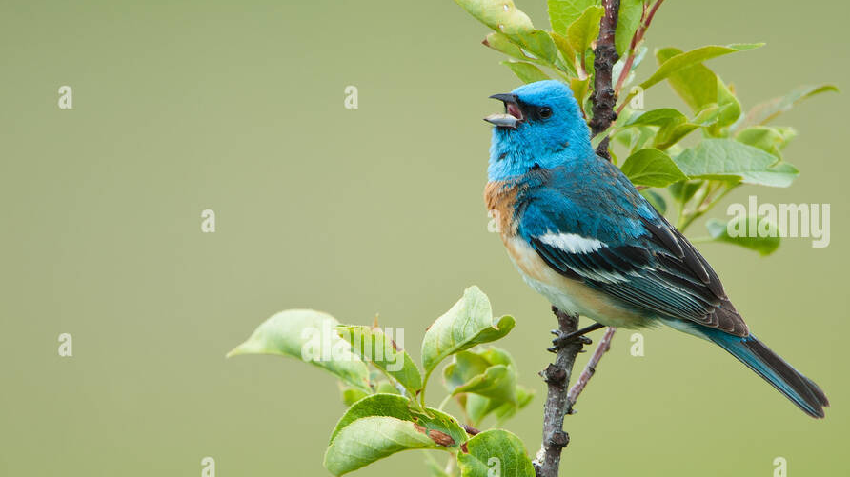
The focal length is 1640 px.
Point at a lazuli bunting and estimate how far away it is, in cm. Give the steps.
Position in the image: (608, 236)
Endpoints: (487, 120), (823, 415)
Size in the image = sqrt((823 - 487)**2 + (415 - 120)**2) = 447 px
Real size ~ 13.3 cm
Distance = focal length * real size / size in the image = 1640 * 13.3 / 447 = 48.8 cm
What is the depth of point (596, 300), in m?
0.480
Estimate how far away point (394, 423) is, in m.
0.345
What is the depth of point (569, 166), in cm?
49.3
